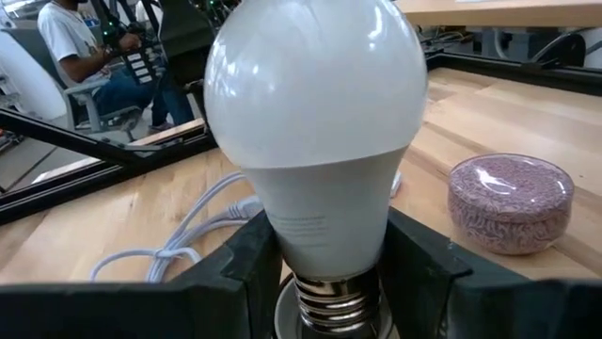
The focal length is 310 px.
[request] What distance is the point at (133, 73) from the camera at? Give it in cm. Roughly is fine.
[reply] About 170 cm
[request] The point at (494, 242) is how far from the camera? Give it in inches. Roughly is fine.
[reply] About 7 in
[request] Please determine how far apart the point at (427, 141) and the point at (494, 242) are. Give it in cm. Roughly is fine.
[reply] About 15 cm
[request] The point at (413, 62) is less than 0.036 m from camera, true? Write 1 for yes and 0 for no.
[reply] 0
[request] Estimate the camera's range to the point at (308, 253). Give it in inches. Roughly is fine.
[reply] About 3 in
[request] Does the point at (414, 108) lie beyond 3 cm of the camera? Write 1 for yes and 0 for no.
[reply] 1
